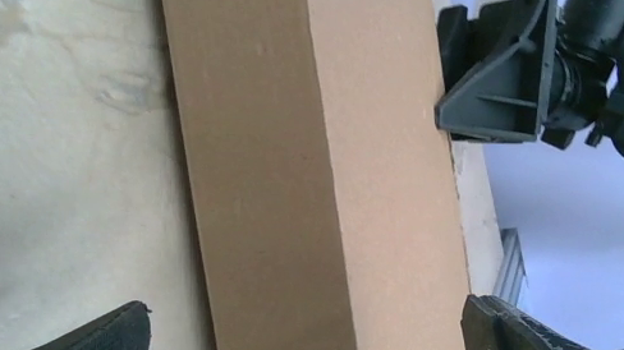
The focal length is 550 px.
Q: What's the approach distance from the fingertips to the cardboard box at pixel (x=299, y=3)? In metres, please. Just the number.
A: 0.104
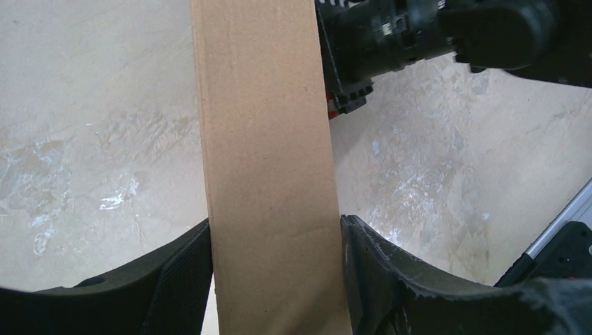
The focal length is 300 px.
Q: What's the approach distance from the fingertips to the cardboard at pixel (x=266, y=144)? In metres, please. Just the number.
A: 0.015
